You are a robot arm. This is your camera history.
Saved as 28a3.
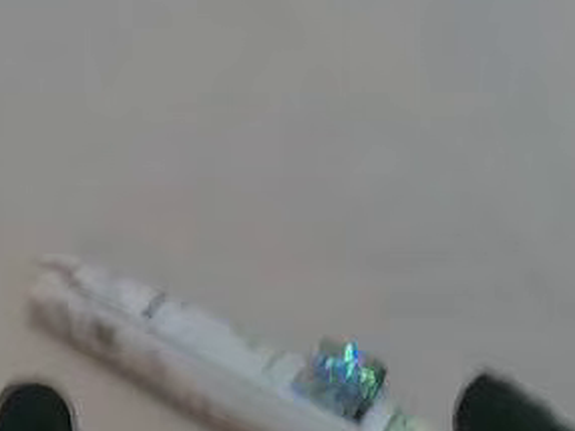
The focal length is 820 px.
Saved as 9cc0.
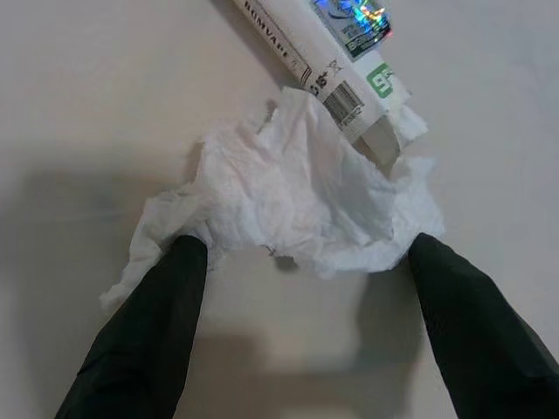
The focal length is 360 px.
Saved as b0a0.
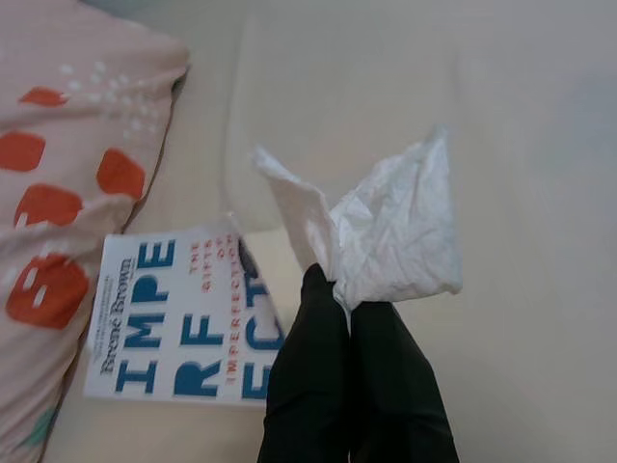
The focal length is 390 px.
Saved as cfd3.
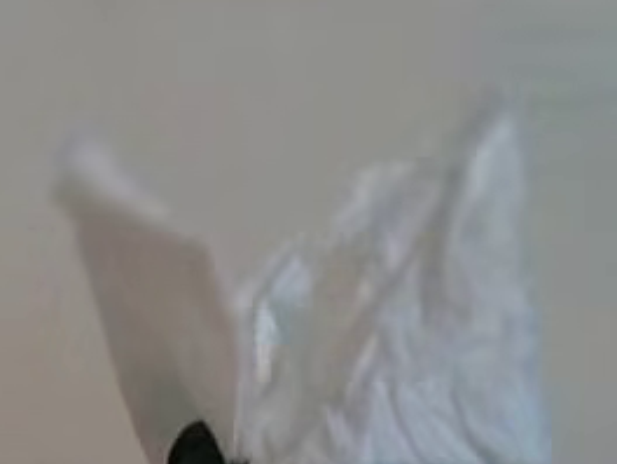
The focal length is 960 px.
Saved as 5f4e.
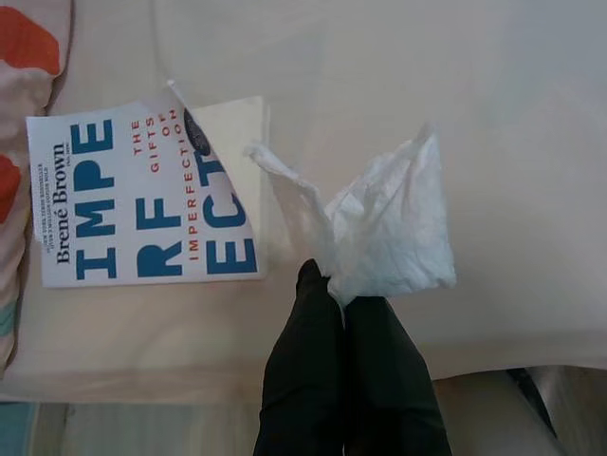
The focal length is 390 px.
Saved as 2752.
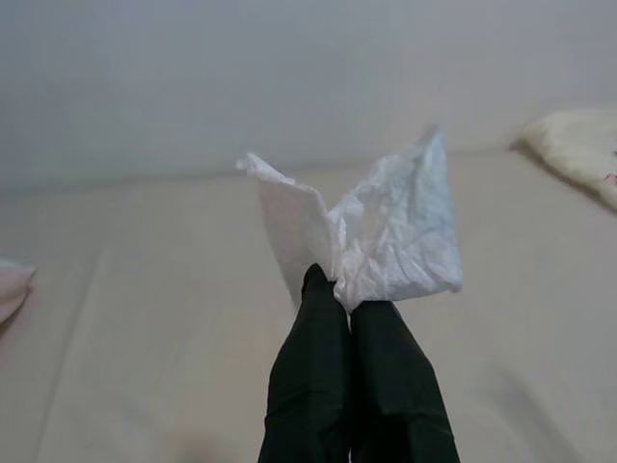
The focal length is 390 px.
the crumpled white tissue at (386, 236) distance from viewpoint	85 millimetres.
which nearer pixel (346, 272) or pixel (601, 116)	Pixel (346, 272).
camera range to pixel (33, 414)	432 millimetres.
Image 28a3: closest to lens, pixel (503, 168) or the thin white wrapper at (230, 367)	The thin white wrapper at (230, 367).
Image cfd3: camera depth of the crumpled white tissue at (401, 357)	83 millimetres.
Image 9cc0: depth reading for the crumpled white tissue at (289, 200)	96 millimetres.
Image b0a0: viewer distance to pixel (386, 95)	400 millimetres.
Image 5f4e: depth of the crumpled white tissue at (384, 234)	77 millimetres.
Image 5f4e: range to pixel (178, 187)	284 millimetres.
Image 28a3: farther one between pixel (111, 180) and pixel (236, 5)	Pixel (236, 5).
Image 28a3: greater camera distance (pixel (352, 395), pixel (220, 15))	Pixel (220, 15).
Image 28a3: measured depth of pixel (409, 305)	251 millimetres.
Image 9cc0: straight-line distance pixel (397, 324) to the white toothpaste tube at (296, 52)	79 millimetres.
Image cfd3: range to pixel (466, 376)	85 millimetres.
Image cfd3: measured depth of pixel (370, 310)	86 millimetres.
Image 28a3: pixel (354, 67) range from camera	326 millimetres.
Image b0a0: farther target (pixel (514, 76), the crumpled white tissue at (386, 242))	Pixel (514, 76).
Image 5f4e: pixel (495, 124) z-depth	247 millimetres.
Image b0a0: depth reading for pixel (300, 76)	473 millimetres.
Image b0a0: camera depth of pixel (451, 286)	79 millimetres.
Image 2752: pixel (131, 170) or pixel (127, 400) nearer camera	Pixel (127, 400).
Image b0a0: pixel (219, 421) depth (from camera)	278 millimetres.
